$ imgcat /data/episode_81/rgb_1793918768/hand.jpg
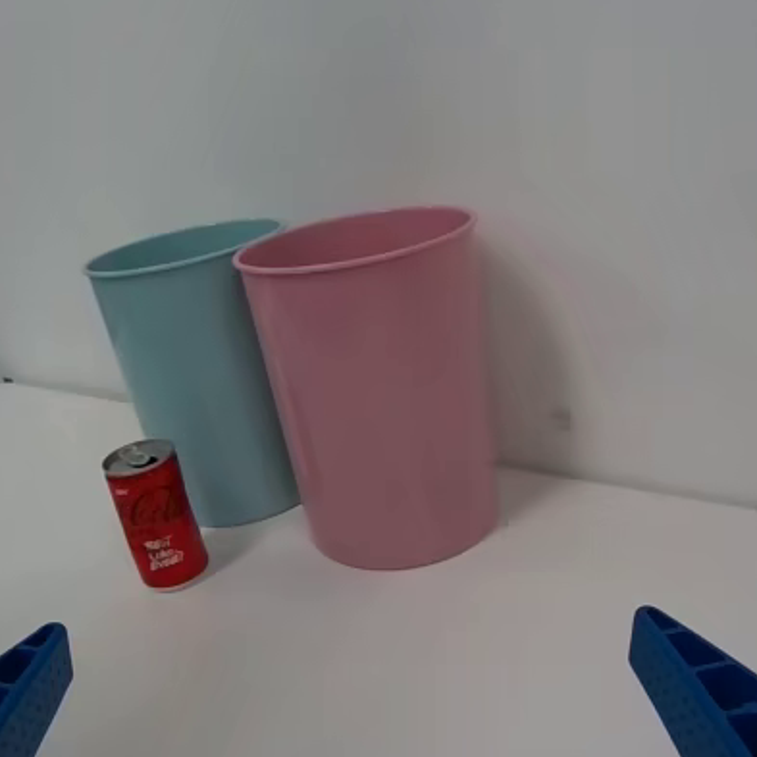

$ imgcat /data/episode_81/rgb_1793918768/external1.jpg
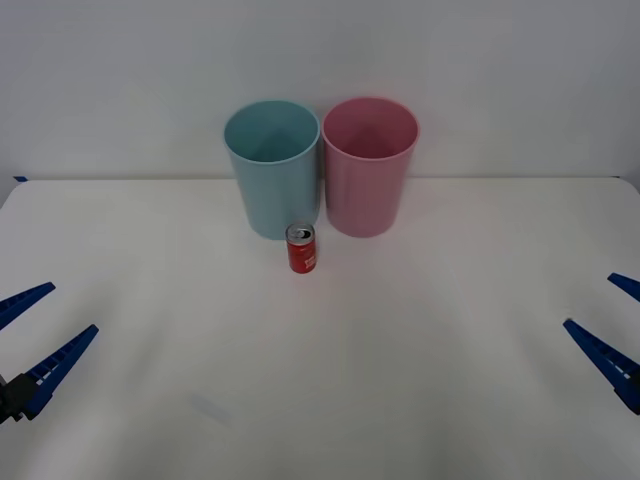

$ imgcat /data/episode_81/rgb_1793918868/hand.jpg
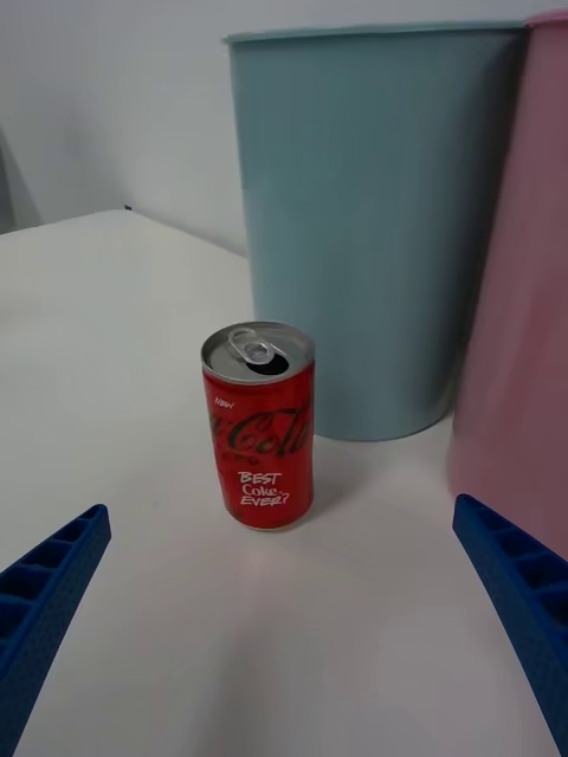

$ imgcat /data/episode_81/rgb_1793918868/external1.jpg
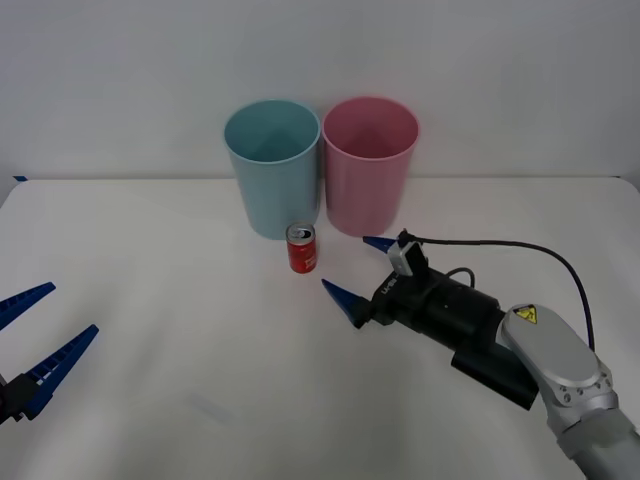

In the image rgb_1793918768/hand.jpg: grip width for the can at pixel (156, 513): 5.0cm.
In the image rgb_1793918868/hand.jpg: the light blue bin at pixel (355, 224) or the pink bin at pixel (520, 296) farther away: The light blue bin.
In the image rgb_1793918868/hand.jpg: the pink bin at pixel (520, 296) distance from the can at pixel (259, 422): 11.8cm.
